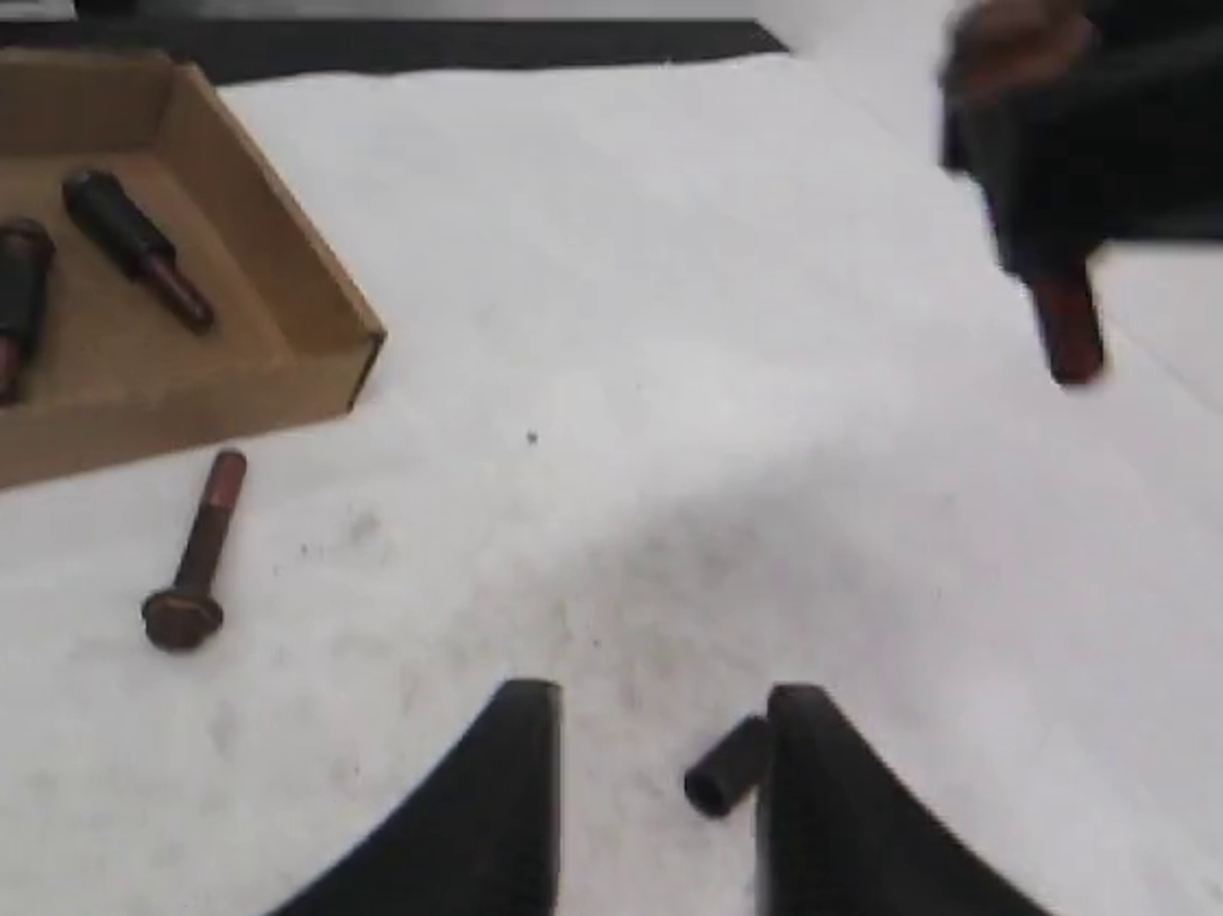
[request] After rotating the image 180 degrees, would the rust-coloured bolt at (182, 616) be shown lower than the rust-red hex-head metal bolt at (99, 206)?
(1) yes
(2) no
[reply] (2) no
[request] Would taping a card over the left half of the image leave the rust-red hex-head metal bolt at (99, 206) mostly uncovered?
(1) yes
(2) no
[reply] (2) no
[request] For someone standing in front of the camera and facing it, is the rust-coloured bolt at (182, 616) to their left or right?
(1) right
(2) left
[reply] (1) right
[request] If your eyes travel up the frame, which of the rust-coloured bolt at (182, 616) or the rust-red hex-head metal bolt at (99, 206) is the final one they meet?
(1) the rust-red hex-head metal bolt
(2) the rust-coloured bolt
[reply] (1) the rust-red hex-head metal bolt
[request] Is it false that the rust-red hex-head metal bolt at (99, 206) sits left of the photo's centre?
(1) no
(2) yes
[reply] (1) no
